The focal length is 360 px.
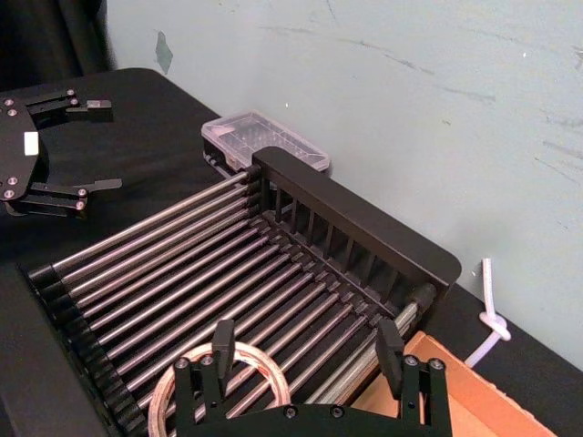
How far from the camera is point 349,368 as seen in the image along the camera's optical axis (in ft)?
0.70

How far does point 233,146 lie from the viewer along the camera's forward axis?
427 millimetres

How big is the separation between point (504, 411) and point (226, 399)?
7.68 inches

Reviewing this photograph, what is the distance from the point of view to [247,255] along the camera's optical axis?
359mm

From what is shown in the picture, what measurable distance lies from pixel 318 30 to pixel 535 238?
28.4cm

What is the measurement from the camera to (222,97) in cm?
57.0

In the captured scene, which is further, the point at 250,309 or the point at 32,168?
the point at 250,309

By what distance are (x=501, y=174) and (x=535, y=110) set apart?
0.181 ft

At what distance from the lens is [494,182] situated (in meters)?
0.30

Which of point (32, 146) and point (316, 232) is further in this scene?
point (316, 232)

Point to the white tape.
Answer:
[265,367]

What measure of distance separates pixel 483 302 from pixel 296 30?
34.3 centimetres

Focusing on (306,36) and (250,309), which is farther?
(306,36)

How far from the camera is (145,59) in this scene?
28.75 inches

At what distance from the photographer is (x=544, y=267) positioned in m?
0.30

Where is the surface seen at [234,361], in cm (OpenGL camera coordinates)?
(-4.6, -10.7, -27.7)

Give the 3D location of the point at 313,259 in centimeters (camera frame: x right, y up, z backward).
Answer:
(2.0, -3.5, -35.4)

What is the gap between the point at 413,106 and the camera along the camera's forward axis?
32.5 centimetres
